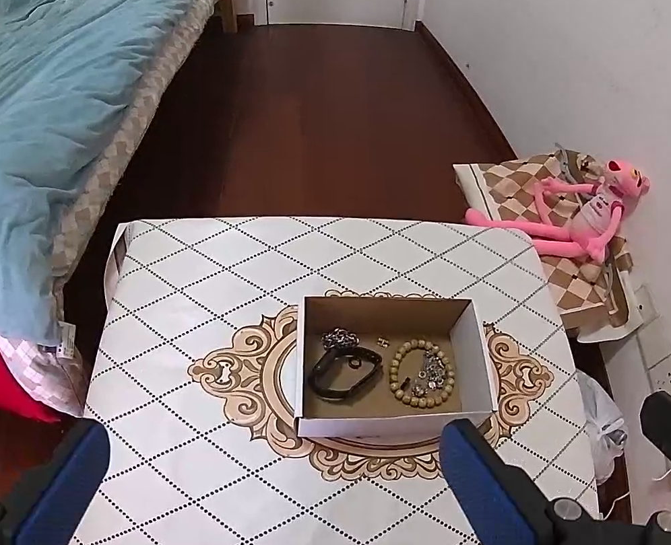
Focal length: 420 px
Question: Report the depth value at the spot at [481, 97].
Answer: 156.0 cm

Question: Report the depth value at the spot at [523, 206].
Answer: 93.7 cm

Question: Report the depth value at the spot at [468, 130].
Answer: 155.4 cm

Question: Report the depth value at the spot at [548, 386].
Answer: 43.3 cm

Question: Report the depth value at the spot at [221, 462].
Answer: 35.4 cm

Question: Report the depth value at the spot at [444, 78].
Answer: 182.5 cm

